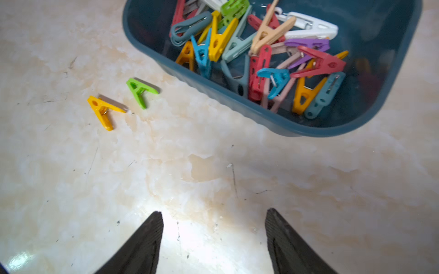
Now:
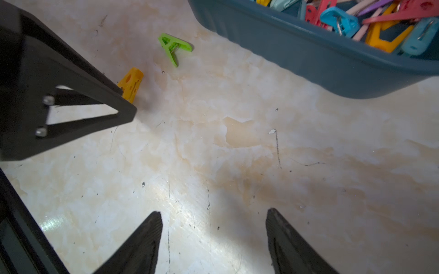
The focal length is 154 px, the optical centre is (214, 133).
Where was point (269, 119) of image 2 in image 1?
[226, 154]
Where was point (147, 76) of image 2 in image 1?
[118, 117]
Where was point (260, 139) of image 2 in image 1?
[220, 173]
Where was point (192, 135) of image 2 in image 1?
[161, 172]
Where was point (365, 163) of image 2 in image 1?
[301, 188]
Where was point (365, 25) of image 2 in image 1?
[293, 77]
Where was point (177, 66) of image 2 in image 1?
[145, 108]
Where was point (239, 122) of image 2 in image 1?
[202, 158]
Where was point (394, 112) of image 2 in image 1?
[320, 144]
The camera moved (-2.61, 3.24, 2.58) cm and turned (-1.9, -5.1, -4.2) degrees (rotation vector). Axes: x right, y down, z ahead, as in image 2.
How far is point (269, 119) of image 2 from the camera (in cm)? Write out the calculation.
In image 1: (226, 154)
Lens distortion: small
Corrected for the turn = (226, 154) rotated by (1.9, 5.1, 4.2) degrees = (238, 150)
Parallax in x = 238 - 269 = -31 px
Pixels from centre = 238 - 214 = 24 px
Depth = (focal length * move right - pixels from centre * move ahead) / parallax = (154 * (-2.61) - 24 * 2.58) / (-31) = (-401.94 - 61.92) / (-31) = -463.86 / (-31) = 15.0 cm
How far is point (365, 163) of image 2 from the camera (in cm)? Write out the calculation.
In image 1: (301, 188)
Lens distortion: small
Corrected for the turn = (301, 188) rotated by (1.9, 5.1, 4.2) degrees = (314, 192)
Parallax in x = 314 - 365 = -51 px
Pixels from centre = 314 - 214 = 100 px
Depth = (focal length * move right - pixels from centre * move ahead) / parallax = (154 * (-2.61) - 100 * 2.58) / (-51) = (-401.94 - 258) / (-51) = -659.94 / (-51) = 12.9 cm
